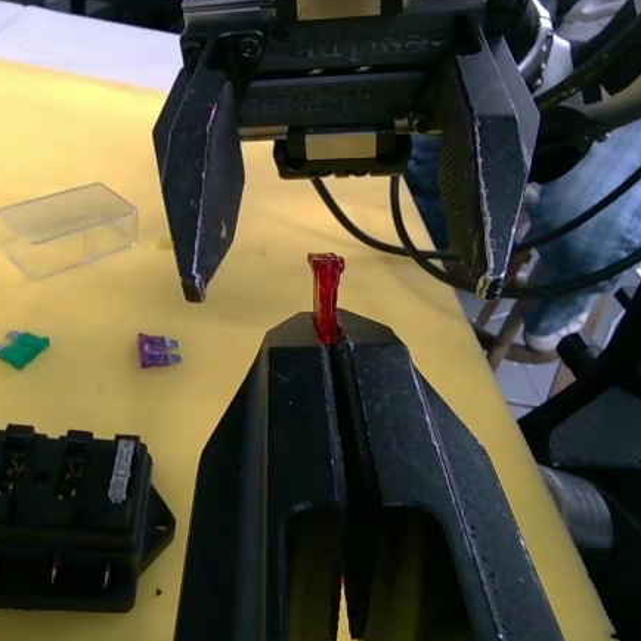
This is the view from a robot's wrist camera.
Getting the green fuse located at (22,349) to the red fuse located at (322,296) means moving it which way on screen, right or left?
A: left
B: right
B
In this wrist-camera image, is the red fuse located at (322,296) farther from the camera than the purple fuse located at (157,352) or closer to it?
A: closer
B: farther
A
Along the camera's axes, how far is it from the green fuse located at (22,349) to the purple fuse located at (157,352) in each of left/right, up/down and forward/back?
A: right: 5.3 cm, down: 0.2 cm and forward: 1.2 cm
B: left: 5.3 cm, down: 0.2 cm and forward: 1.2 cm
A
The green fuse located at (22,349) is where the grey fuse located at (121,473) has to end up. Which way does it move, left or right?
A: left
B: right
A
